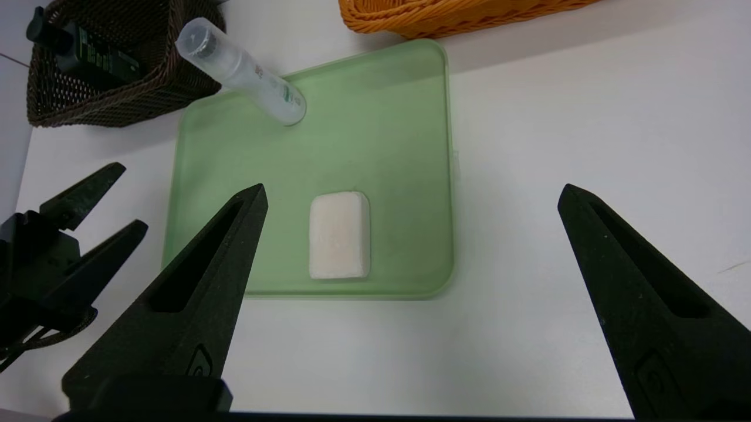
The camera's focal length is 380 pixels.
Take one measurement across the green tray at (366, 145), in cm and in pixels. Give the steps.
True size ≈ 27.3 cm
Edge pixels: (308, 69), (308, 296)
Size in the image = 296 - 69 = 227 px
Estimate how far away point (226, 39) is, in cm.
34.0
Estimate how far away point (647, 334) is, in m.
0.071
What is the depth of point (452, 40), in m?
0.402
